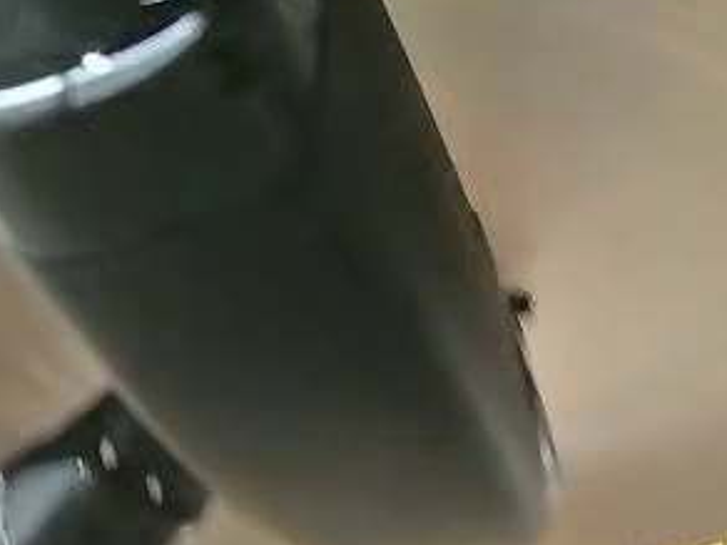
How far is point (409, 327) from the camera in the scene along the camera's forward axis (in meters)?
0.068

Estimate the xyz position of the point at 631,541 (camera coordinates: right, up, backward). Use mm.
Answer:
(70, -70, -196)

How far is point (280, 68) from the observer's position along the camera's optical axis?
0.177 ft

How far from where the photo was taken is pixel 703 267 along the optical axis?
0.441ft

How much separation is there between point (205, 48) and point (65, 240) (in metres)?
0.019

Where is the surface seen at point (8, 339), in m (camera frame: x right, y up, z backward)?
(-0.069, -0.012, -0.167)

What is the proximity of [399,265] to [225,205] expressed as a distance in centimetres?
1.6

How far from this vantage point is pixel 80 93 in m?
0.054

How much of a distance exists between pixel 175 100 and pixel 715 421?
153 millimetres

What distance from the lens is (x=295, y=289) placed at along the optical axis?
0.063 metres

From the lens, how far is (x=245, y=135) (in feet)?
0.181

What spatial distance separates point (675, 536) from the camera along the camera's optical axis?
0.194 meters

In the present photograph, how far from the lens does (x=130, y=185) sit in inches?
2.26

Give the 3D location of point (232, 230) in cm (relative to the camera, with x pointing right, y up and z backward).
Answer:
(-1.0, 0.3, -5.9)

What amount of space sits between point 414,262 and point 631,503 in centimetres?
14.9

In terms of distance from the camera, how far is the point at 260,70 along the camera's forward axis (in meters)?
0.053

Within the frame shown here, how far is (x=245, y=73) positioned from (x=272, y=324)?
22 millimetres
